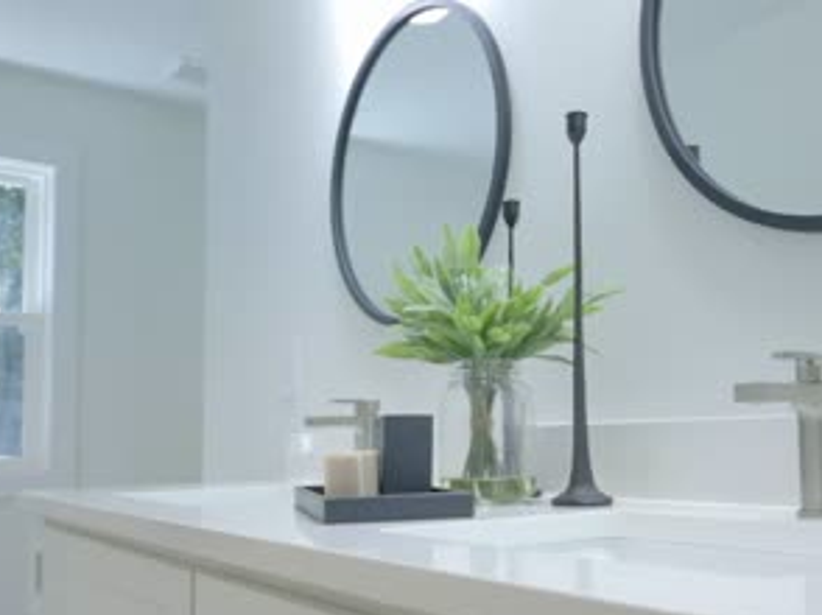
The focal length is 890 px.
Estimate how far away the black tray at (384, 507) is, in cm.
89.6
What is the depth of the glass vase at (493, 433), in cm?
113.1
